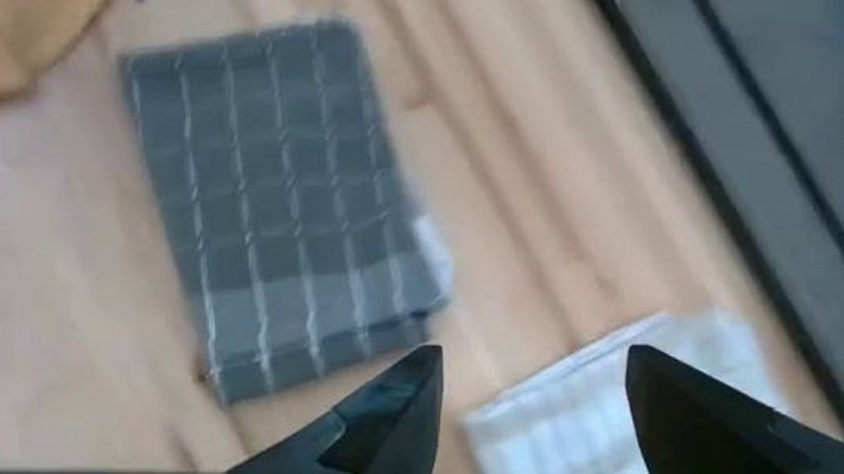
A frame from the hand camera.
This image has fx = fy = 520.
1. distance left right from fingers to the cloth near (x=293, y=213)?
left: 14.6 centimetres
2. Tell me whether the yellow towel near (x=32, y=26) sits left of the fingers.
yes
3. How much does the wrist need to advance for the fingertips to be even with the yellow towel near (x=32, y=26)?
28.5 centimetres
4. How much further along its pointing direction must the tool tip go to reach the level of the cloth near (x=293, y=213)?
24.9 centimetres
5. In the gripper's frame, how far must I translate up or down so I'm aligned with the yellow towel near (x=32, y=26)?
up: 9.9 centimetres
